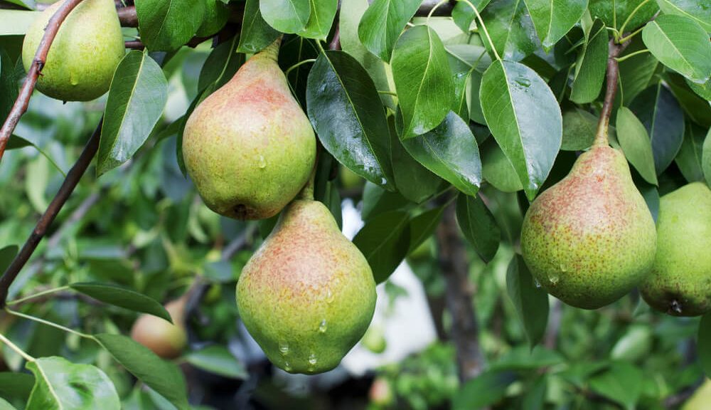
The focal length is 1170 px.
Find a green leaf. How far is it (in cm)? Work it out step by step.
Location: (522, 119)
Opposite edges: (503, 61), (542, 184)
Size in pixels = sqrt((542 - 503)^2 + (184 - 61)^2) = 129 px
Real size ≈ 6.6 cm
Distance = focal length * real size / size in pixels = 1170 * 6.6 / 129 = 59.9 cm
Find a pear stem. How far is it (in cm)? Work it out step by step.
Location: (609, 92)
Opposite edges: (599, 145), (618, 44)
Size in pixels = sqrt((618 - 599)^2 + (145 - 44)^2) = 103 px
Real size ≈ 5.8 cm
Distance = focal length * real size / size in pixels = 1170 * 5.8 / 103 = 65.9 cm
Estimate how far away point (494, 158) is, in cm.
67.0
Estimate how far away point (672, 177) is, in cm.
74.7
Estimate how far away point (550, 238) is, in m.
0.616
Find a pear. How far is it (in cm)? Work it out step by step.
Location: (249, 142)
Opposite edges: (237, 218), (269, 45)
Size in pixels = sqrt((269 - 237)^2 + (218 - 45)^2) = 176 px
Real size ≈ 8.9 cm
Distance = focal length * real size / size in pixels = 1170 * 8.9 / 176 = 59.2 cm
